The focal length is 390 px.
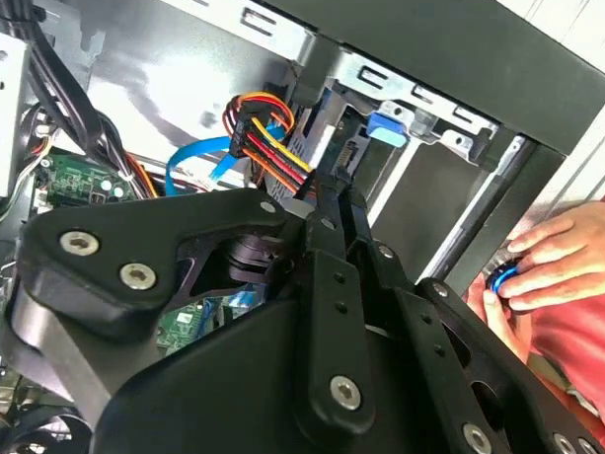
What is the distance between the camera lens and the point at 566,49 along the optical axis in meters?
0.154

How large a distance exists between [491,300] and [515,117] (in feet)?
1.011

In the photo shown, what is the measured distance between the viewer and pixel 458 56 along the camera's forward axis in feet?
0.485

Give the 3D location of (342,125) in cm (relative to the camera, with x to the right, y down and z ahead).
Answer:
(1.9, -4.8, 18.4)

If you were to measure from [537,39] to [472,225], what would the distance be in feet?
0.283

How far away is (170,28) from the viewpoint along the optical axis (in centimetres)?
27.5

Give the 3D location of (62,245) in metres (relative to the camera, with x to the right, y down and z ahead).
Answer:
(-0.041, 0.003, 0.067)

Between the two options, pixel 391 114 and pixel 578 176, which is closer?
pixel 391 114

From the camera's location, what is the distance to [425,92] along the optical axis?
0.157m

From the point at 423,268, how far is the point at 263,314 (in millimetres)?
150

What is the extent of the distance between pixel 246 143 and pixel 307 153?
4.3cm

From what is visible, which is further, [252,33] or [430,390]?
[252,33]

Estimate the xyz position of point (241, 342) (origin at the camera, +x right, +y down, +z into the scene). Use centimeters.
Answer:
(-1.1, 2.1, 7.2)

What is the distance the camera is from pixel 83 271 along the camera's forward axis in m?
0.065

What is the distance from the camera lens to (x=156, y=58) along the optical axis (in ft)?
0.929

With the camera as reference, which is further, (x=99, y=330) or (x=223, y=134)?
(x=223, y=134)

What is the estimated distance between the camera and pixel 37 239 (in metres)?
0.066

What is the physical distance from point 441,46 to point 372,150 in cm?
5.3

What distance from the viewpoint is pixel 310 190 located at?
0.484 feet

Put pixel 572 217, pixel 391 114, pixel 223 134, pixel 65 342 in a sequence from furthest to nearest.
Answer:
pixel 572 217 > pixel 223 134 > pixel 391 114 > pixel 65 342

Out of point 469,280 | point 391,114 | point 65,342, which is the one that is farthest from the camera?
point 469,280

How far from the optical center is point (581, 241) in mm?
388

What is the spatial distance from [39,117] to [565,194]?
492 mm
